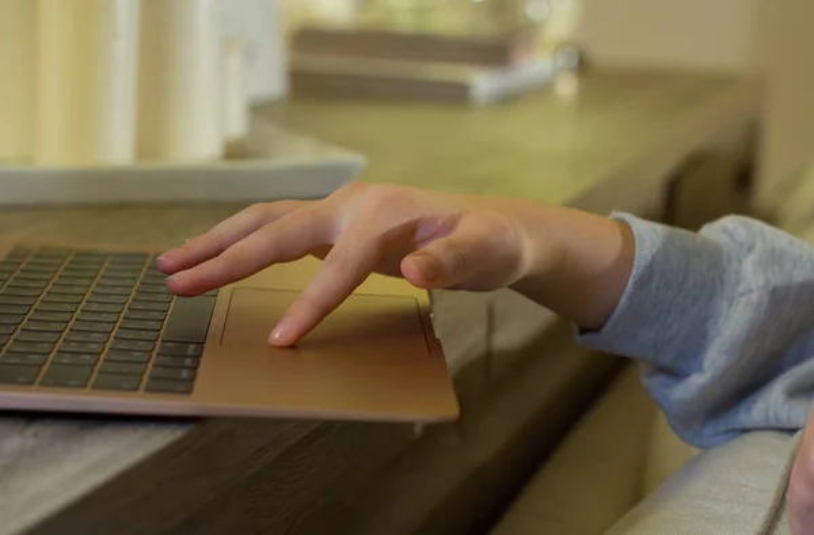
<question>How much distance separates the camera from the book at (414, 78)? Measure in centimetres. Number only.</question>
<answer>128.2</answer>
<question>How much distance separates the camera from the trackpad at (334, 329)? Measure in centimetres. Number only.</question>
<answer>67.3</answer>
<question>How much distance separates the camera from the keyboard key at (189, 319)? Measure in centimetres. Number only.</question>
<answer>67.1</answer>
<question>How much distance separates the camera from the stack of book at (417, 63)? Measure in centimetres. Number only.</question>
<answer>133.3</answer>
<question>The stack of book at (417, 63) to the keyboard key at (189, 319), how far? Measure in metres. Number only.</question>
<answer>0.698</answer>
